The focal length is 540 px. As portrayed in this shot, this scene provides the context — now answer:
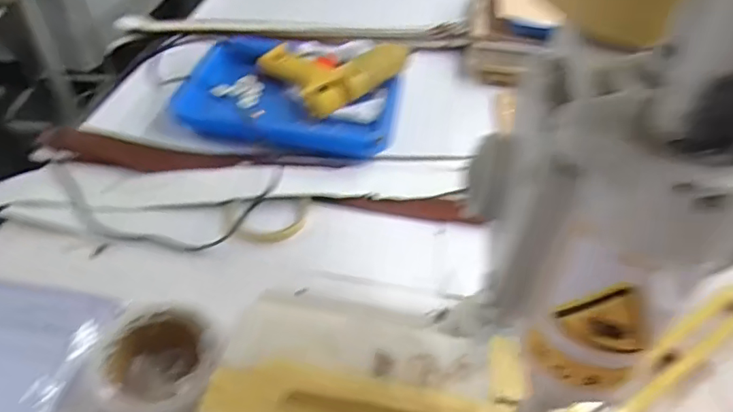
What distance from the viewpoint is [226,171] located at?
0.65m

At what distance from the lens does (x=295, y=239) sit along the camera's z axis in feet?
1.94

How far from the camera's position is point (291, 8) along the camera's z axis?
98.9 centimetres

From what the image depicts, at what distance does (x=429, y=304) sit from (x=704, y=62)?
0.41 meters

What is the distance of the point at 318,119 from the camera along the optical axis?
70.5 cm

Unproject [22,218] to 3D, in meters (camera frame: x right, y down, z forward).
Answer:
(-0.347, 0.013, 0.546)

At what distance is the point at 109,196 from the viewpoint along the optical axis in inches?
23.16

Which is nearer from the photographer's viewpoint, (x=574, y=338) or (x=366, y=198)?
(x=574, y=338)

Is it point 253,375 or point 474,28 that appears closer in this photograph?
point 253,375

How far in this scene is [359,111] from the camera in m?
0.70

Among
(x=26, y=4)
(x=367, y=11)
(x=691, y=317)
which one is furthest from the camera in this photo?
(x=26, y=4)

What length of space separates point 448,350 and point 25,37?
1511 mm

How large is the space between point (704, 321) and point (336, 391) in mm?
324

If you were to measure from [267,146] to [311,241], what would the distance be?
12.7cm

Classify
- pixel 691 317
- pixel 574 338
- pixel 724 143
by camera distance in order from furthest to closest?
pixel 691 317 > pixel 574 338 > pixel 724 143

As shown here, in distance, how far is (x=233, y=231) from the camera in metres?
0.57

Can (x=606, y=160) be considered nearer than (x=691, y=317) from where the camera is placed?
Yes

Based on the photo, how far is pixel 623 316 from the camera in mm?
209

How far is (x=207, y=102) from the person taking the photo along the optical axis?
2.349 feet

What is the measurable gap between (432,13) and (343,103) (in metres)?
0.40

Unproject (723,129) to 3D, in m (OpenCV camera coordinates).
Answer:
(0.111, -0.024, 0.167)

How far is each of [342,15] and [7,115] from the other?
113.6 centimetres

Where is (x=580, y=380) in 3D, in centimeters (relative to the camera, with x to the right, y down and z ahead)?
(9.7, 7.9, 24.3)
